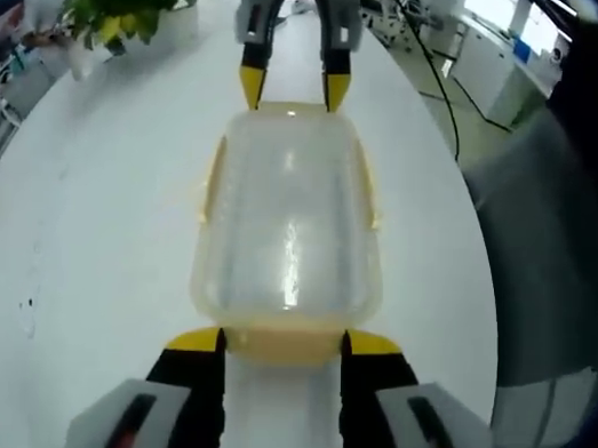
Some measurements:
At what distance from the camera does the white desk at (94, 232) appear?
The camera is 8.3in from the white desk at (94, 232).

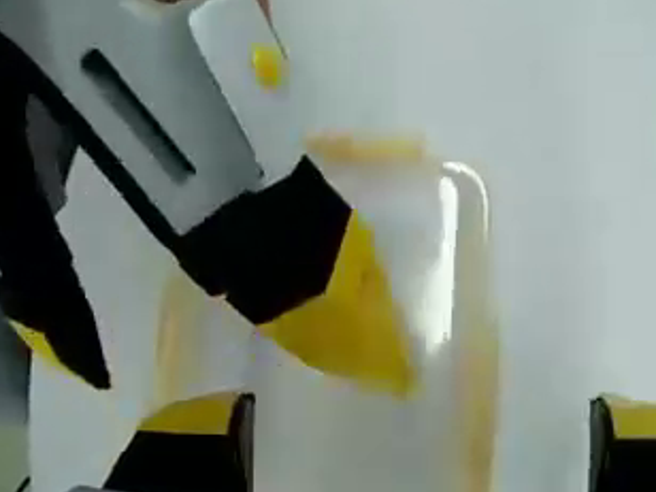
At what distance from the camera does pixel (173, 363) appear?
The camera is 9.2in from pixel (173, 363).

